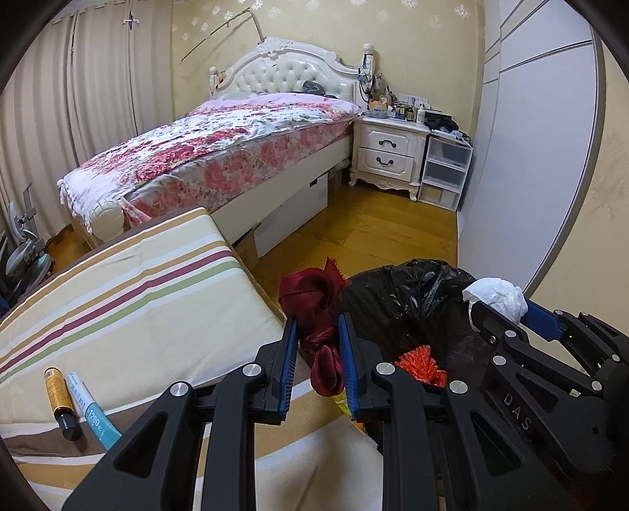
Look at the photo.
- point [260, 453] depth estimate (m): 0.102
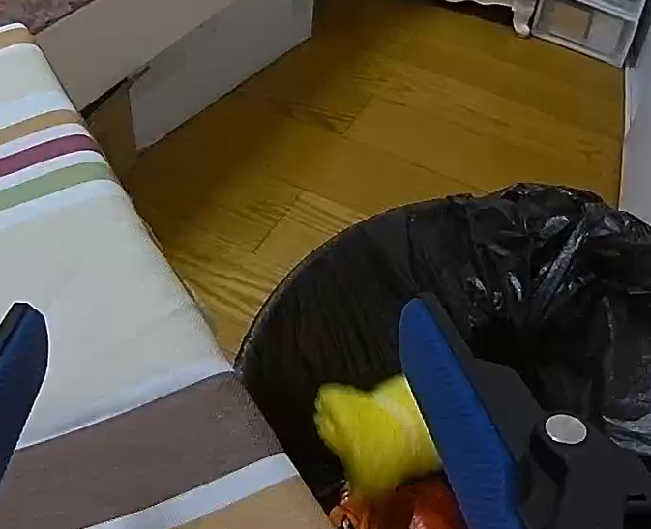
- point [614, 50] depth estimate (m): 1.568
